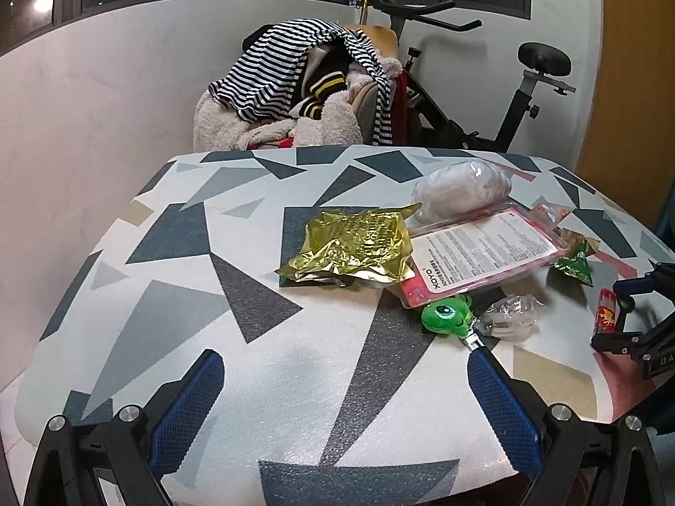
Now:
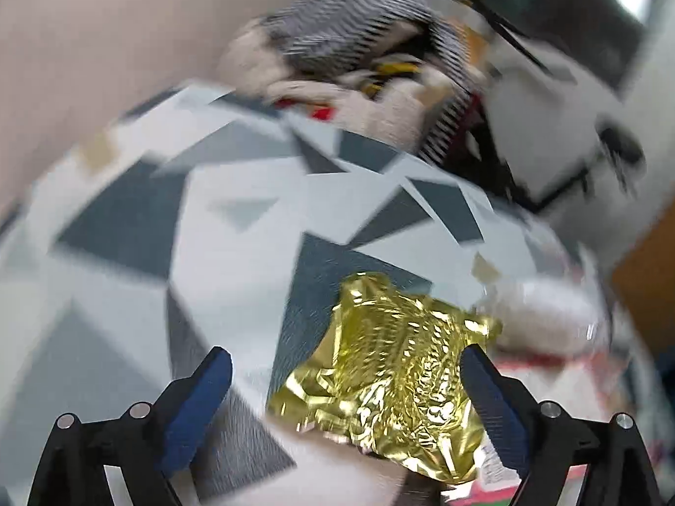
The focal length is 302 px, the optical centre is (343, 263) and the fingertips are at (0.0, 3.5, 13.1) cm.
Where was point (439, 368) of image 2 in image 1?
[377, 234]
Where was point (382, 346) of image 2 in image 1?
[338, 235]
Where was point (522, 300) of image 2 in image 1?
[431, 185]
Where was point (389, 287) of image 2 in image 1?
[343, 213]
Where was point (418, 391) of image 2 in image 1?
[363, 246]
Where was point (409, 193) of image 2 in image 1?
[356, 167]
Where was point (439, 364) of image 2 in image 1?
[377, 232]
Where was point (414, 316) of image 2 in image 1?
[357, 219]
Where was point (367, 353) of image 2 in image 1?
[327, 237]
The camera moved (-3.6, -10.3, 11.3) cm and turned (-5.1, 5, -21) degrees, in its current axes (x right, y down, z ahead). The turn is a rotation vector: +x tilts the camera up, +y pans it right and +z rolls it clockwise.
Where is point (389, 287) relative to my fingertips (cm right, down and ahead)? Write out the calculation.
In image 1: (343, 213)
Lens distortion: small
With the camera's turn undone = (343, 213) rotated by (5.1, -5, 21) degrees = (340, 184)
Disparity in y = 184 − 287 = -103 px
Pixels from centre = 184 − 263 = -79 px
Depth = (focal length × move down − pixels from centre × move ahead) / disparity = (302 × (-10.3) − (-79) × 11.3) / (-103) = (-3110.6 − (-892.7)) / (-103) = -2217.9 / (-103) = 21.5 cm
Right of the camera = (x − centre x) × depth / focal length = (389 − 343) × 21.5 / 302 = 3.3 cm
Down from the camera = (y − centre y) × depth / focal length = (287 − 263) × 21.5 / 302 = 1.7 cm
From the fingertips = (right, down, depth) − fingertips = (3.3, 1.7, 21.5) − (0.0, 3.5, 13.1) = (3.3, -1.8, 8.4) cm
If I closed now, would that point be between the fingertips? no
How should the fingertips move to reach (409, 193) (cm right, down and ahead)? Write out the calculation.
In image 1: (356, 167)
Lens distortion: small
With the camera's turn undone = (356, 167) rotated by (5.1, -5, 21) degrees = (370, 144)
Disparity in y = 144 − 193 = -49 px
Pixels from centre = 144 − 263 = -119 px
Depth = (focal length × move down − pixels from centre × move ahead) / disparity = (302 × (-10.3) − (-119) × 11.3) / (-49) = (-3110.6 − (-1344.7)) / (-49) = -1765.9 / (-49) = 36.0 cm
Right of the camera ≈ 8.1 cm
Down from the camera ≈ -8.6 cm
From the fingertips = (right, down, depth) − fingertips = (8.1, -8.6, 36.0) − (0.0, 3.5, 13.1) = (8.1, -12.1, 22.9) cm
If I closed now, would that point be between the fingertips? no
